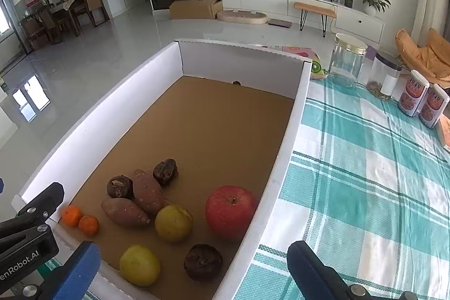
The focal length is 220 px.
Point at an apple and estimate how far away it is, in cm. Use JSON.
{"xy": [229, 207], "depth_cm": 25.1}
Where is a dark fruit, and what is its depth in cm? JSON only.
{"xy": [203, 261], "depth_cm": 24.9}
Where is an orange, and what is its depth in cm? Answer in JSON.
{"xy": [87, 224], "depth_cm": 29.7}
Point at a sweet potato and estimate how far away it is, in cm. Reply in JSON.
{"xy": [121, 211], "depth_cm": 28.8}
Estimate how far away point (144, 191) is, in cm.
30.4
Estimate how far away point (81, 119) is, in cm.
32.3
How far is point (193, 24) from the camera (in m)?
2.19
